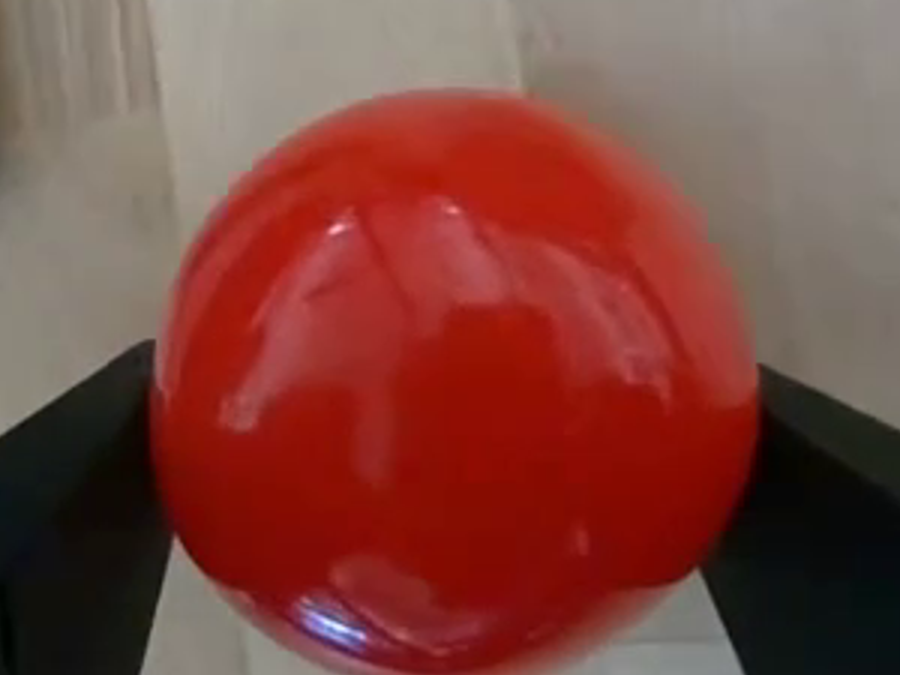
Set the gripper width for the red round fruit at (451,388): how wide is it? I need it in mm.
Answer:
About 51 millimetres.
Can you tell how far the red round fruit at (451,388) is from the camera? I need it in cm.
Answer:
About 7.5 centimetres.
